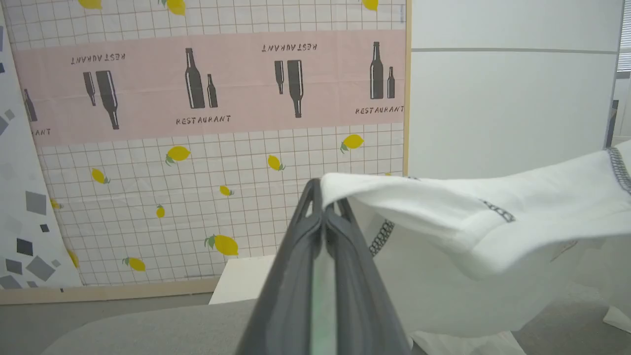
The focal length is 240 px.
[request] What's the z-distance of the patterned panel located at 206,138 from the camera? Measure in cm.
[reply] The camera is 80.8 cm from the patterned panel located at 206,138.
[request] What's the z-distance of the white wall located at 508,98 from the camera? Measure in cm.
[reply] The camera is 104.6 cm from the white wall located at 508,98.
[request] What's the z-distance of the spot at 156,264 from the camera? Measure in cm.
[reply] The camera is 89.4 cm from the spot at 156,264.
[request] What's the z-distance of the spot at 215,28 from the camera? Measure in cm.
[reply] The camera is 73.4 cm from the spot at 215,28.
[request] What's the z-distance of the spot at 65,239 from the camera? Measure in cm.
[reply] The camera is 83.6 cm from the spot at 65,239.
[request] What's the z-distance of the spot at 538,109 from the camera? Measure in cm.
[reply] The camera is 106.7 cm from the spot at 538,109.
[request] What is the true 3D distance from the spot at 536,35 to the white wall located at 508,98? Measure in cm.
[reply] Somewhere around 28.9 cm.
